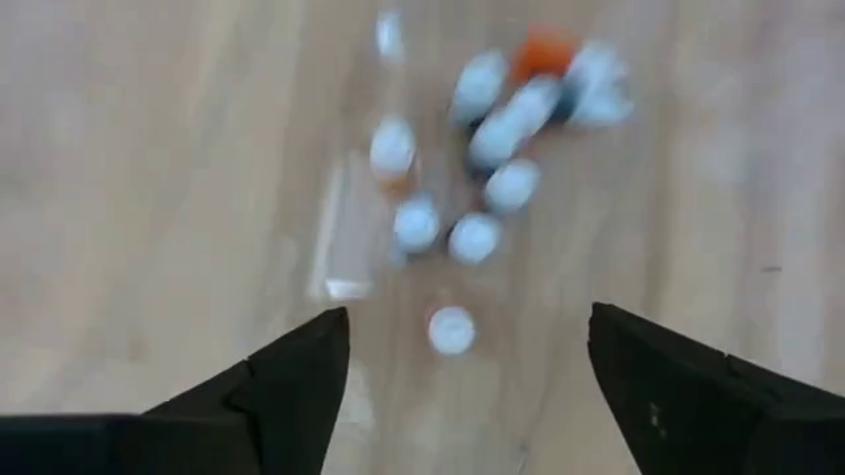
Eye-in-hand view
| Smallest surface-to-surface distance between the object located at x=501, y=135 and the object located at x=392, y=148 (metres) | 0.023 |
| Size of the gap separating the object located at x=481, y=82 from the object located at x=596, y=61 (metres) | 0.029 |
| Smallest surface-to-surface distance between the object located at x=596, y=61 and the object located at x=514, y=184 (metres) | 0.039 |
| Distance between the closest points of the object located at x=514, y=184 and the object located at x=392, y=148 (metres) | 0.031 |
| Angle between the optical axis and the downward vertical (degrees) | 6 |
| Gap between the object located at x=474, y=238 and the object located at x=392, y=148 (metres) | 0.028 |
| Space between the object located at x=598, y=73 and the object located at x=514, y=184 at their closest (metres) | 0.026 |
